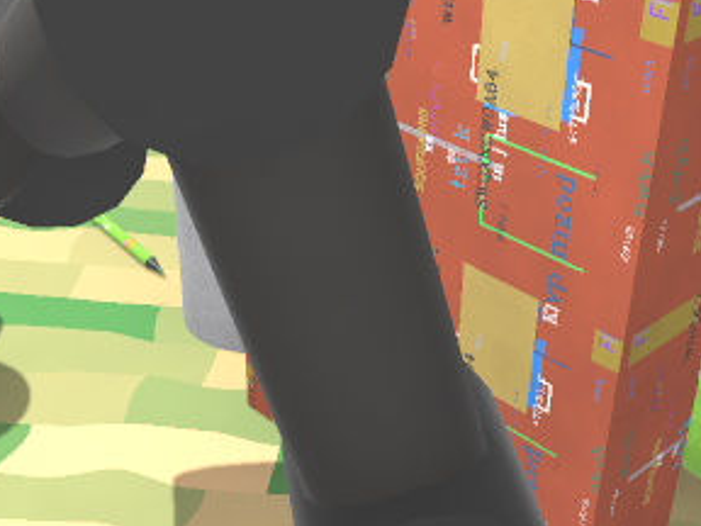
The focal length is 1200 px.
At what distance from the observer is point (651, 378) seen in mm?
405

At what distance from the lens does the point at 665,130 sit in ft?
1.134

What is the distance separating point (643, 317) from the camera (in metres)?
0.383

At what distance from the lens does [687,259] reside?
0.389 m

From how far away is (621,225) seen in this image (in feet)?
1.196

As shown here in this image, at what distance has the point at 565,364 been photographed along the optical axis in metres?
0.402

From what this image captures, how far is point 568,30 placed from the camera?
35.4 centimetres

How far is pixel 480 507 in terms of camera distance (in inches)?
12.01
